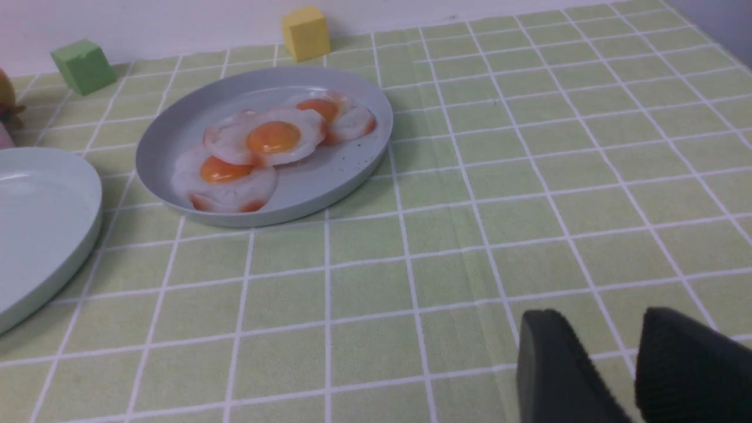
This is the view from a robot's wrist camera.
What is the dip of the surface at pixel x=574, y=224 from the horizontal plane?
0°
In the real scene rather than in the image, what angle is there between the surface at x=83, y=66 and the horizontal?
89°
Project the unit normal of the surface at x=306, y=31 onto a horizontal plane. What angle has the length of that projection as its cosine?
1°
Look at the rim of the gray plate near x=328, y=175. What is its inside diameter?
18 cm
